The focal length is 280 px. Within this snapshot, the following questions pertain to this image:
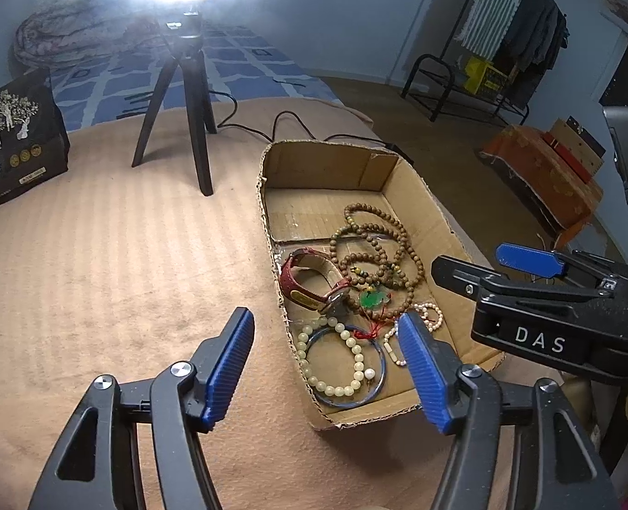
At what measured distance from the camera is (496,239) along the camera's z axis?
0.933 m

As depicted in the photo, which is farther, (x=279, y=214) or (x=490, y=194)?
(x=490, y=194)

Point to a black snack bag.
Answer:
(2, 145)

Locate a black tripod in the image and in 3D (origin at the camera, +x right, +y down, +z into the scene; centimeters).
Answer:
[195,116], at (-12.5, -14.4, 25.3)

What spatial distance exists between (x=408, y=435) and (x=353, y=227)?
0.206 m

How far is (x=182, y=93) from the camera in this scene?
45.5cm

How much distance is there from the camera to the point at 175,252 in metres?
0.244

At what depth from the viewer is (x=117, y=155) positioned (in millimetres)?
300

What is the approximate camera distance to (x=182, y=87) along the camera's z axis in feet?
1.549

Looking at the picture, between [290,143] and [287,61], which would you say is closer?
[290,143]

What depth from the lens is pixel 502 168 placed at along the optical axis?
126.4 centimetres

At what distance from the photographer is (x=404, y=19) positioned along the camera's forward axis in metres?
1.329

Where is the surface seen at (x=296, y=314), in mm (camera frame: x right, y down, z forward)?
(-15, 49, 230)

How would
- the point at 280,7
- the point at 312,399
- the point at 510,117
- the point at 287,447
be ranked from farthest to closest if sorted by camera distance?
1. the point at 510,117
2. the point at 280,7
3. the point at 287,447
4. the point at 312,399

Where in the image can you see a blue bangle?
[378, 387]

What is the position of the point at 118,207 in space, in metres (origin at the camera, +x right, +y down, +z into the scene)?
(-0.217, -0.050, 0.256)

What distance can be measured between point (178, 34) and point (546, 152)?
5.546 ft

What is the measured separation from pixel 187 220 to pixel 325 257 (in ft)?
0.480

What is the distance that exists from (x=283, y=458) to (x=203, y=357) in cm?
13.8

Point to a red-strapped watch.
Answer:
(304, 283)

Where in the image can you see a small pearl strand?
[428, 314]

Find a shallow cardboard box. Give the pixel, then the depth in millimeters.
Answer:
(456, 246), 250 millimeters

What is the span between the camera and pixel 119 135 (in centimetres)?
32.3
